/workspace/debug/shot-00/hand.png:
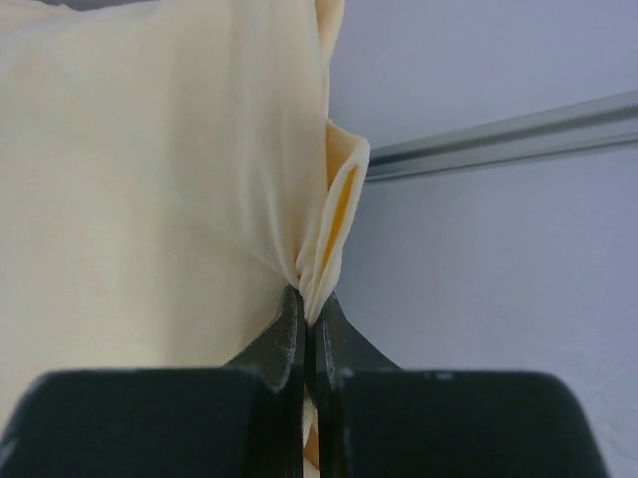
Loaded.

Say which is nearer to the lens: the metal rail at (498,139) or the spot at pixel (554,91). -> The spot at pixel (554,91).
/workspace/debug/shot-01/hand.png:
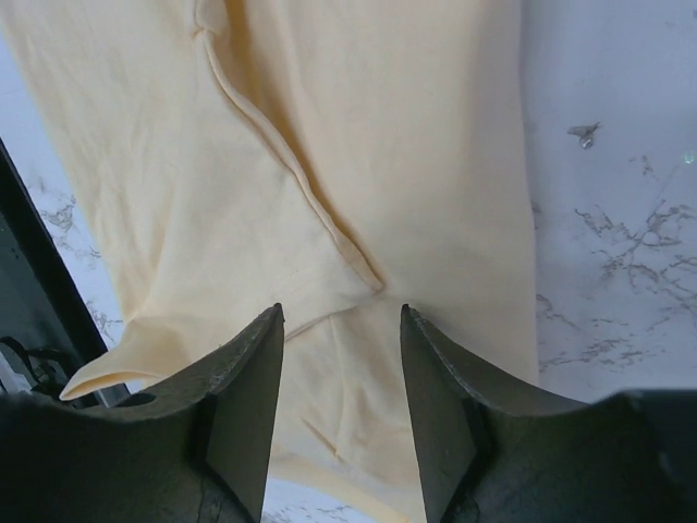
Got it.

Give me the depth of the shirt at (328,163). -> 15.5 cm.
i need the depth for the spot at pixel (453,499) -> 8.0 cm.
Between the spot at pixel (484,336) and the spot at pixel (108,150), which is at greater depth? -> The spot at pixel (108,150).
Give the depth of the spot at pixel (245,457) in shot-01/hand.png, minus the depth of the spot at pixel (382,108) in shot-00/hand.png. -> -20.5 cm.
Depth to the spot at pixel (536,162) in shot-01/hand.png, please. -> 13.6 cm.
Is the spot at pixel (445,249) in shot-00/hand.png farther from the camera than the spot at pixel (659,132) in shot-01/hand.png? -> Yes.
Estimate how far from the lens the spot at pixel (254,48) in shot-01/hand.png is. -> 14.9 cm.
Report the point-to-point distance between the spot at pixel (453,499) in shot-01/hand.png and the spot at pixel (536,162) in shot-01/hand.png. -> 10.3 cm.
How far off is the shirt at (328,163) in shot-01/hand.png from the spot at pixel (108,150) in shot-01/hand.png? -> 12.3 cm.
